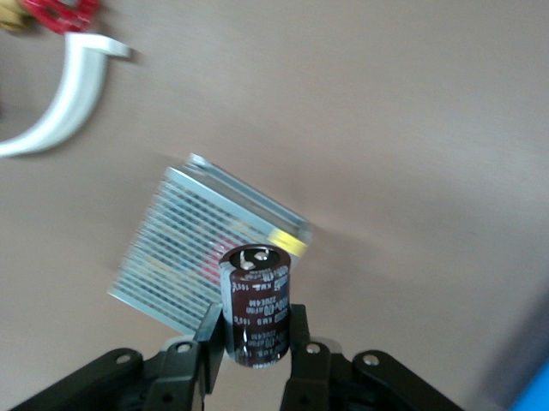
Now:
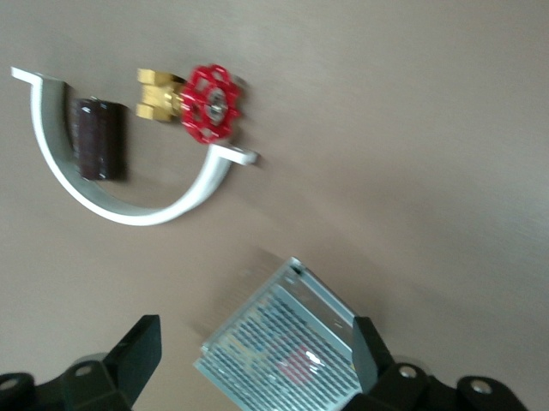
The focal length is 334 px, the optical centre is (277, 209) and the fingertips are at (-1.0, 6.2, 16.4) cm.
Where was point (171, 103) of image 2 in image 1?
out of view
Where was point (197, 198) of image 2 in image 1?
[70, 104]
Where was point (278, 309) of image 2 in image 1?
[183, 198]
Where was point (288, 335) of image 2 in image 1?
[201, 226]
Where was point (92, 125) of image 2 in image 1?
out of view
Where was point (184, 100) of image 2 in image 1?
out of view
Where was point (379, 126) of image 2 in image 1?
out of view
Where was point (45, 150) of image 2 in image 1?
out of view
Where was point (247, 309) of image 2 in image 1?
[151, 209]
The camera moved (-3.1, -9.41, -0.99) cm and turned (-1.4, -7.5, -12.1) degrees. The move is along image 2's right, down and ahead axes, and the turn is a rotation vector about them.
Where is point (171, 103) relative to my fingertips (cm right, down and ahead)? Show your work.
Same point in image 1: out of view, so can't triangulate
Depth by eye ≈ 22.9 cm
Right of the camera = (x - centre x) * depth / focal length = (171 - 277) * 22.9 / 334 = -7.3 cm
Down from the camera = (y - centre y) * depth / focal length = (103 - 209) * 22.9 / 334 = -7.3 cm
From the fingertips = (right, down, depth) - fingertips = (-7.3, -7.3, 22.9) - (-1.0, 6.2, 16.4) = (-6.3, -13.5, 6.5) cm
Is that point where the fingertips would close? no
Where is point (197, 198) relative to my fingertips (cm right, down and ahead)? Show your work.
Same point in image 1: (70, 104)
Lens distortion: small
Without the rotation = (70, 104) rotated by (1.4, 7.5, 12.1) degrees = (150, 67)
Shift in y = 67 - 198 = -131 px
Pixels from centre = 67 - 209 = -142 px
Depth = (focal length * move down - pixels from centre * move ahead) / shift = (334 * (-9.41) - (-142) * (-0.99)) / (-131) = (-3142.94 - 140.58) / (-131) = -3283.52 / (-131) = 25.1 cm
Right of the camera = (x - centre x) * depth / focal length = (197 - 277) * 25.1 / 334 = -6.0 cm
Down from the camera = (y - centre y) * depth / focal length = (198 - 209) * 25.1 / 334 = -0.8 cm
From the fingertips = (right, down, depth) - fingertips = (-6.0, -0.8, 25.1) - (-1.0, 6.2, 16.4) = (-5.0, -7.0, 8.7) cm
Is that point where the fingertips would close? no
